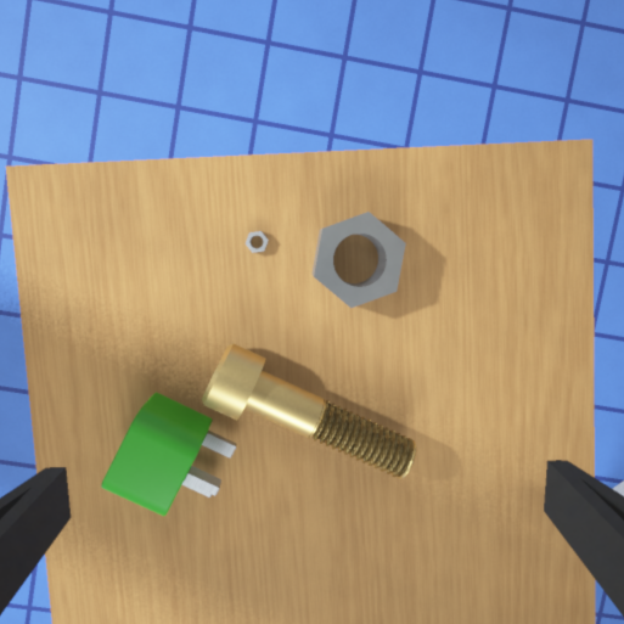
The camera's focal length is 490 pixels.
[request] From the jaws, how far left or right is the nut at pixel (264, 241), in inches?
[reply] Around 0.8 inches left.
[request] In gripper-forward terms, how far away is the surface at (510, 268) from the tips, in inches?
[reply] Estimated 5.5 inches.
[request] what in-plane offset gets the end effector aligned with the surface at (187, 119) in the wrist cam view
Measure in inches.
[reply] Shift it 2.2 inches left and 4.1 inches up.
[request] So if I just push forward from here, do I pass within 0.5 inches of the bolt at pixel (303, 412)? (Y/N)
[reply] N.
